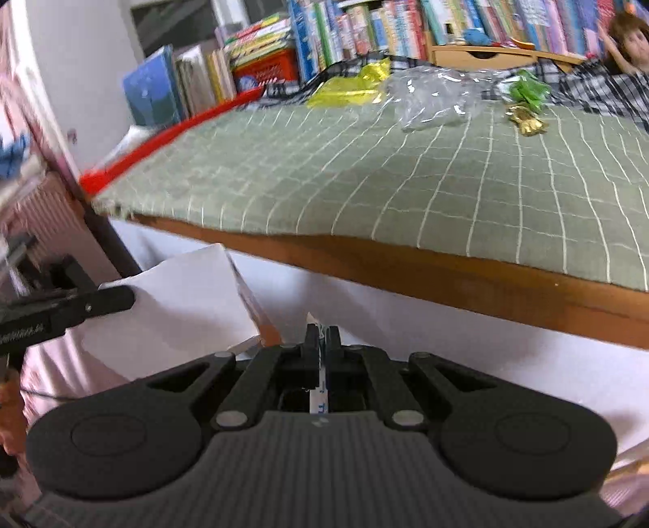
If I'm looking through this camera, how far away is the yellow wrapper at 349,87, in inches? 17.5
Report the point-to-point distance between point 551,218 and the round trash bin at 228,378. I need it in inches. can't see any round trash bin
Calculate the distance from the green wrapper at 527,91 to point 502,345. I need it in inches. 12.5
